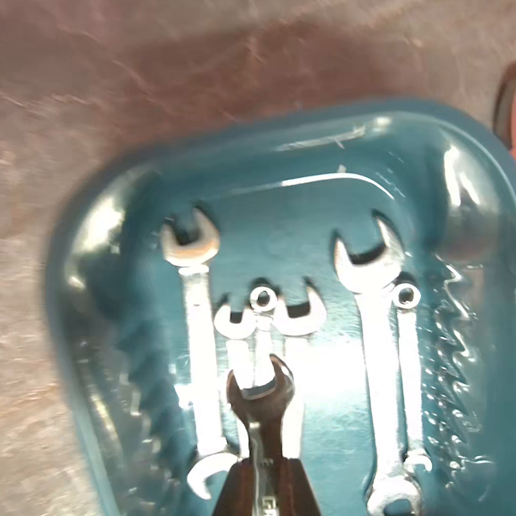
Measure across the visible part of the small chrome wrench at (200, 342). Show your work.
Physical span ≈ 12.3 cm
Edges: (189, 242), (216, 473)
Span in the image = √((216 − 189)² + (473 − 242)²) = 233 px
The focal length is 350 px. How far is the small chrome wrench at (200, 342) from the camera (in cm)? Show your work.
Distance from the camera = focal length × physical span ÷ span in the image = 350 × 12.3 ÷ 233 = 18.5 cm
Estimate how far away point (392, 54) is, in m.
0.163
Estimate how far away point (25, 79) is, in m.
0.158
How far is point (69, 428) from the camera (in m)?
0.198
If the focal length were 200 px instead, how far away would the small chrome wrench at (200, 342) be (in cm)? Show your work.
Distance from the camera = focal length × physical span ÷ span in the image = 200 × 12.3 ÷ 233 = 10.6 cm
